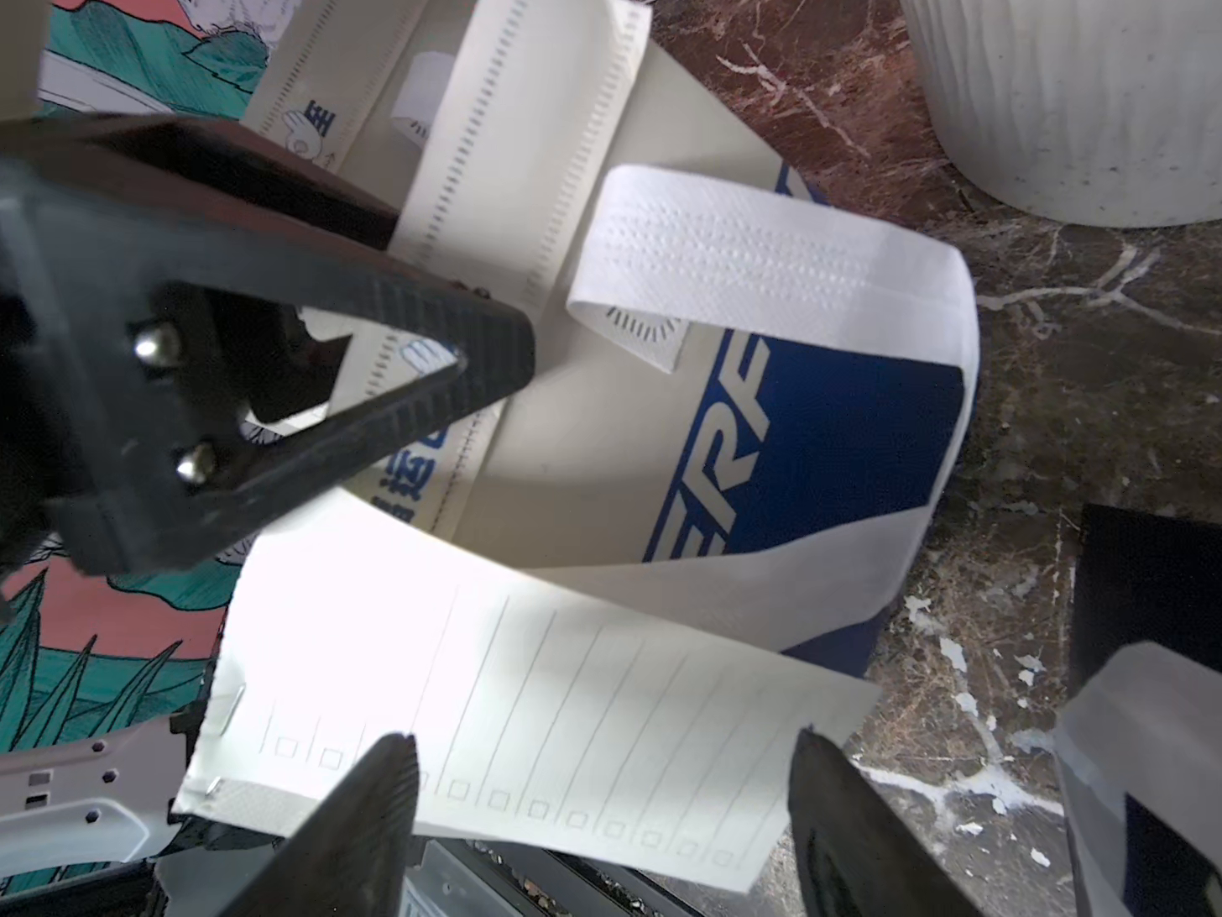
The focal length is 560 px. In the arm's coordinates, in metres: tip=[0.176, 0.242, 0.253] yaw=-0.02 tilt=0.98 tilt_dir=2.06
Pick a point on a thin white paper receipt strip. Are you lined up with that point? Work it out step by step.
Thin white paper receipt strip: pixel (604, 730)
Spot straight below the gripper: (738, 717)
Gap right in the picture ≈ -0.025 m
Gap up in the picture ≈ -0.001 m
Picture right, in the arm's axes = (cos(yaw), sin(yaw)) = (cos(-0.02), sin(-0.02)) = (1.000, -0.020)
Picture up, in the arm's axes = (-sin(yaw), cos(yaw)) = (0.020, 1.000)
Move = gap right × picture right + gap up × picture up = -0.025 × (1.000, -0.020) + (-0.001) × (0.020, 1.000) = (-0.025, -0.001) m
Goal = tip + move = (0.176, 0.242) + (-0.025, -0.001) = (0.151, 0.241) m
Distance to move = √((-0.025)² + (-0.001)²) = 0.025 m
Lined up (within 0.02 m)? 0.025 ≥ 0.02, so no
